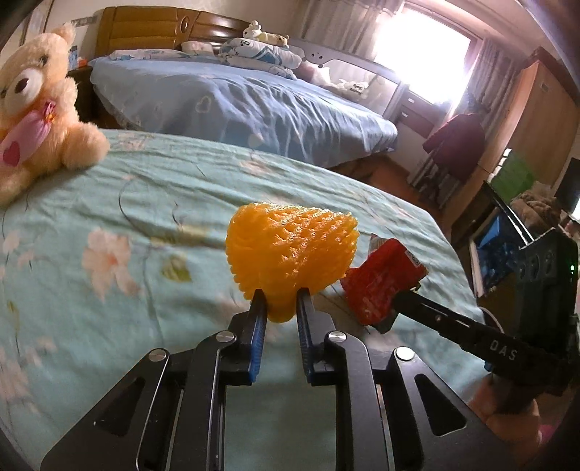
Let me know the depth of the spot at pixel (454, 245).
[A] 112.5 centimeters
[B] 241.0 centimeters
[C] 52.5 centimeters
A
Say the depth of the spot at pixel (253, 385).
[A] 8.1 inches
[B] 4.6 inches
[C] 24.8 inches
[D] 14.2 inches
B
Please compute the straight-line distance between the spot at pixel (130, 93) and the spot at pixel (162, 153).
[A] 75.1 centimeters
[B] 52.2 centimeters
B
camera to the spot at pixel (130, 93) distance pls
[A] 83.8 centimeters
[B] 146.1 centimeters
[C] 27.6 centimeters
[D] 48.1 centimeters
D
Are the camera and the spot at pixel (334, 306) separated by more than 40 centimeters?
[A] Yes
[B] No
B
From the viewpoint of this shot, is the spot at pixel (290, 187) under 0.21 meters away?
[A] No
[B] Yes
A
